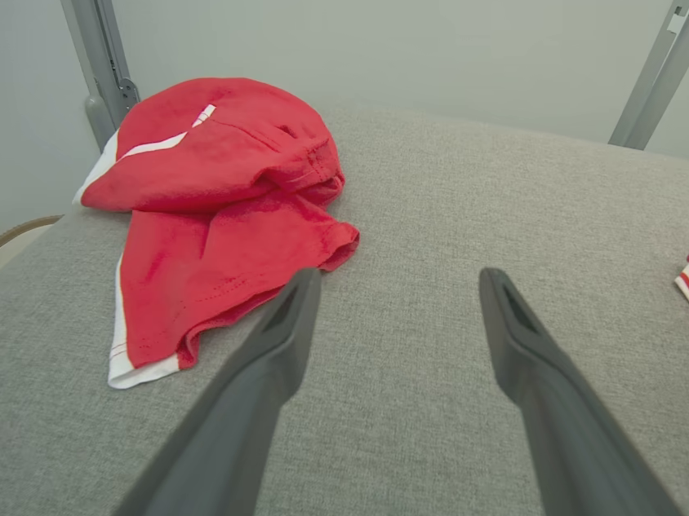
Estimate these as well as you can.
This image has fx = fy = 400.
<question>How far back from the lens is the spot at pixel 188,112 (m)?</question>
<answer>0.353 m</answer>
<question>How far back from the lens is the spot at pixel 355,312 (m)?</question>
<answer>0.222 m</answer>
<question>How far back from the lens is the spot at pixel 326,112 (m)?</question>
<answer>0.444 m</answer>
<question>How far back from the lens is the spot at pixel 411,334 (m)?</question>
<answer>0.212 m</answer>
<question>How far back from the lens is the spot at pixel 95,473 (m)?</question>
<answer>0.171 m</answer>
<question>How far back from the lens is the spot at pixel 596,208 (m)?</question>
<answer>0.302 m</answer>
